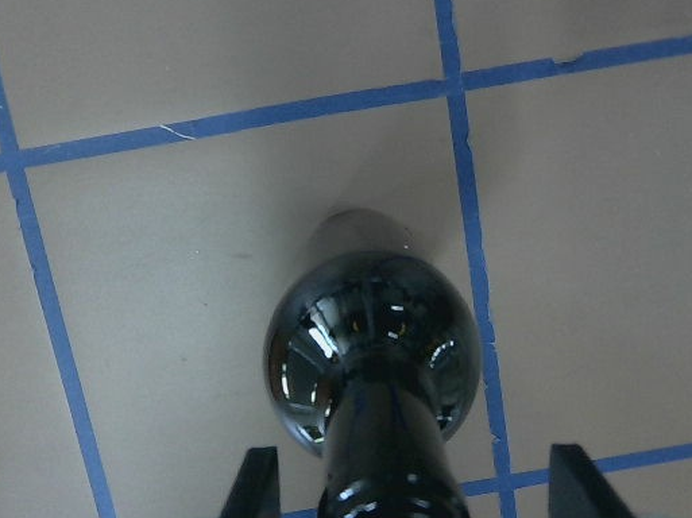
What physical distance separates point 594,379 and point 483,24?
21.2 cm

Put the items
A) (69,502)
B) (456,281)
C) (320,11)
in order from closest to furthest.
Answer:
(320,11), (456,281), (69,502)

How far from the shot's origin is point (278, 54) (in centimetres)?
33.1

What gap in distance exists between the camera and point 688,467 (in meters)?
0.378

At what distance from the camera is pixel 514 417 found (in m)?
0.371

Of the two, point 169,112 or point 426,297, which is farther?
point 169,112

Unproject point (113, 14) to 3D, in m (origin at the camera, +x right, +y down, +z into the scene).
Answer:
(-0.121, -0.128, 0.328)

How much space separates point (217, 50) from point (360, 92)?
0.257 feet

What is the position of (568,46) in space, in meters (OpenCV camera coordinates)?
(0.119, -0.113, 0.329)

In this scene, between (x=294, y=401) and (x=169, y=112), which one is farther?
(x=169, y=112)

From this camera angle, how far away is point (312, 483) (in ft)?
1.248

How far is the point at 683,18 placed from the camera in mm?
326

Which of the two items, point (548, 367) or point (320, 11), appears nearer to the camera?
point (320, 11)

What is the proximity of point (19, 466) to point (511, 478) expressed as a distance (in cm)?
29.5

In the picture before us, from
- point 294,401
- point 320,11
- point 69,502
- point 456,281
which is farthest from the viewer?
point 69,502

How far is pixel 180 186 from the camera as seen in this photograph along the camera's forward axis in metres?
0.345

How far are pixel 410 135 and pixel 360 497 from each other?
0.256 meters

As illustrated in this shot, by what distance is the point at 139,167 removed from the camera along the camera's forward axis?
1.127 feet

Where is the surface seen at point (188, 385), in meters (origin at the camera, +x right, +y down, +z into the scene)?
(-0.092, 0.073, 0.368)

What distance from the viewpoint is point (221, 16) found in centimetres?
32.7

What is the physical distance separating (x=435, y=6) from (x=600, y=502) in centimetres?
27.2

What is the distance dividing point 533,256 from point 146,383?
0.235 metres

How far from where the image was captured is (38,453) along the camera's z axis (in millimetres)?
376
